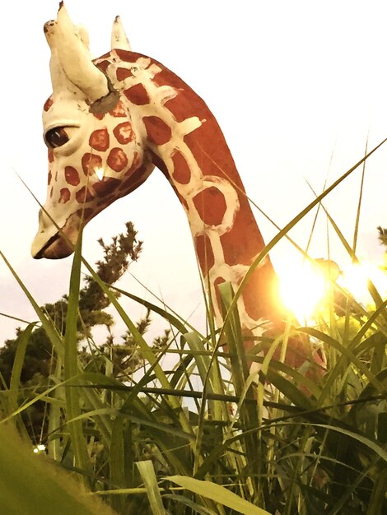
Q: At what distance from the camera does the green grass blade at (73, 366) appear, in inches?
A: 68 inches
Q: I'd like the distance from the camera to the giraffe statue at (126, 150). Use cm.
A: 372 centimetres
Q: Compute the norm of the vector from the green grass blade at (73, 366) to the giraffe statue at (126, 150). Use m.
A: 2.10 metres
